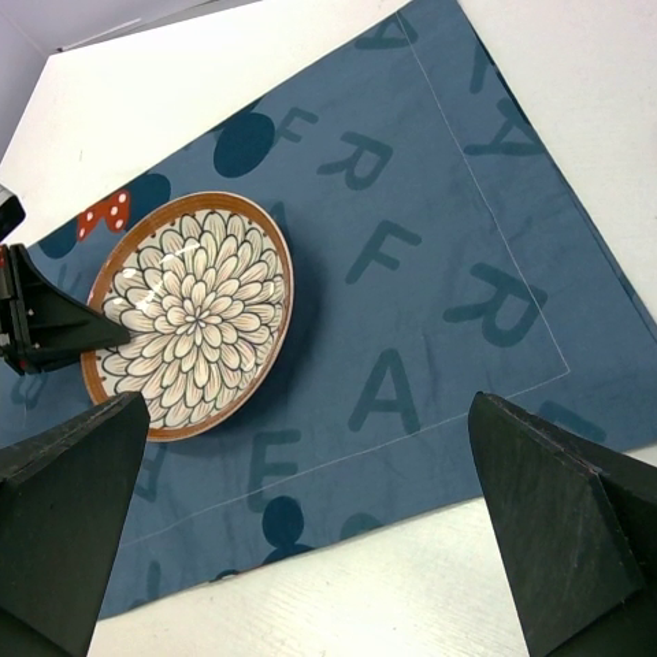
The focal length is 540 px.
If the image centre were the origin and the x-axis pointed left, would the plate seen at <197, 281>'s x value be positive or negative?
Positive.
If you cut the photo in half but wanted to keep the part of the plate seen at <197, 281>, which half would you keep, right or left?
Left.
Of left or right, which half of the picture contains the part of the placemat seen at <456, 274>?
Right.
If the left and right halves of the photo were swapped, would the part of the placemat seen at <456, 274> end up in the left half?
Yes.
